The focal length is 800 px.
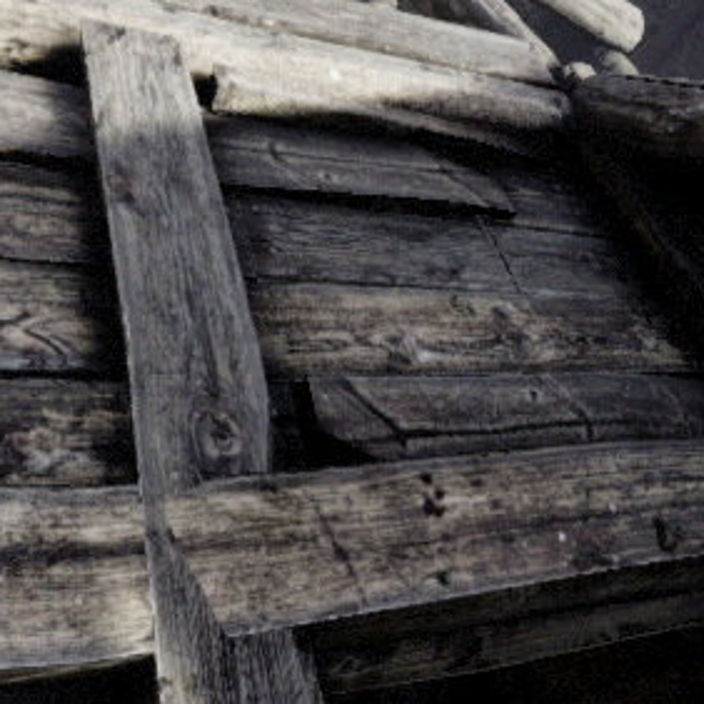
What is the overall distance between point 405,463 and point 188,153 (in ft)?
4.13

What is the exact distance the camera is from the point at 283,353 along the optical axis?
2.55 meters

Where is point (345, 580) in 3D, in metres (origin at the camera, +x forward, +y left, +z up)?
(2.02, 0.02, -0.55)

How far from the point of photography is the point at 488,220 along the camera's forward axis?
3461 millimetres

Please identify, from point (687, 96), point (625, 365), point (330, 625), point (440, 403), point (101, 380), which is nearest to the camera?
point (330, 625)

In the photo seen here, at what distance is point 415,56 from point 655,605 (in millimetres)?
2534

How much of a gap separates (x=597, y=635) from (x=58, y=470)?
192 cm

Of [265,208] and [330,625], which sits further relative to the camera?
[265,208]

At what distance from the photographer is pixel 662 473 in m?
2.67

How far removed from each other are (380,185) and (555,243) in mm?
908

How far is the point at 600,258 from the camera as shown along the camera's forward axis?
12.1 ft

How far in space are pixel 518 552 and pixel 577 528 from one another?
245 millimetres

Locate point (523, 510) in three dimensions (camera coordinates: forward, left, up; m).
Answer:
(2.37, -0.48, -0.44)

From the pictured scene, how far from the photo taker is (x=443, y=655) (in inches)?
100

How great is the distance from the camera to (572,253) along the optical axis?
361cm

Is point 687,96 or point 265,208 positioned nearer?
point 265,208

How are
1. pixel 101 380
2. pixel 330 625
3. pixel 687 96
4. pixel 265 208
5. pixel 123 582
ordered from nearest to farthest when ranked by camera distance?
pixel 123 582
pixel 330 625
pixel 101 380
pixel 265 208
pixel 687 96

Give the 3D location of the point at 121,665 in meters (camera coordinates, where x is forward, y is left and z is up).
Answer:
(1.78, 0.50, -0.67)

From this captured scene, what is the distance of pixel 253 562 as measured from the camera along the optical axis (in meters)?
1.94

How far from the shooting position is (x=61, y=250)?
2.38 metres

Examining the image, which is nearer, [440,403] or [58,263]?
[58,263]

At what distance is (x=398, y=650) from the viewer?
244cm

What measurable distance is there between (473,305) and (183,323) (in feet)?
4.06
